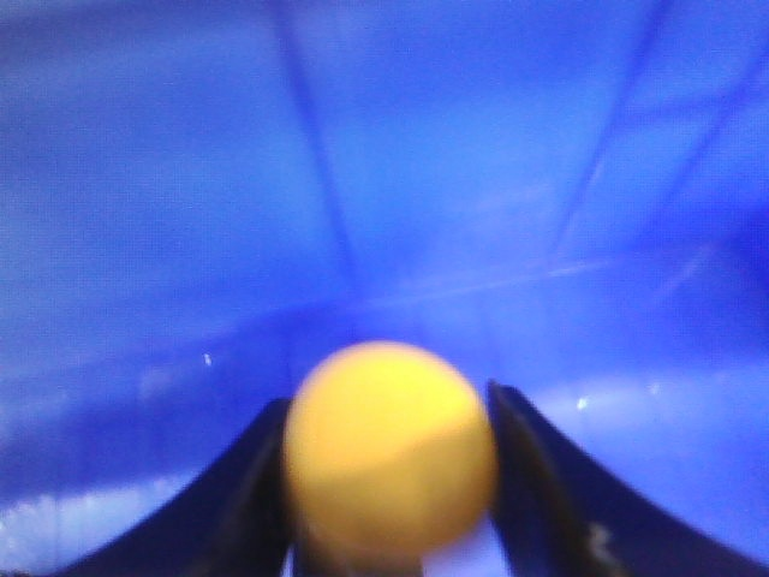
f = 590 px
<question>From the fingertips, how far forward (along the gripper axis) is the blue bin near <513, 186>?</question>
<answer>Around 50 millimeters to go.</answer>
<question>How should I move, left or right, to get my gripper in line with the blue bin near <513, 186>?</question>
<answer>Right, as far as I can tell.</answer>
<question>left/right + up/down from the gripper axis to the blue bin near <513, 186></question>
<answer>Shift 32 millimeters right and 39 millimeters up.</answer>
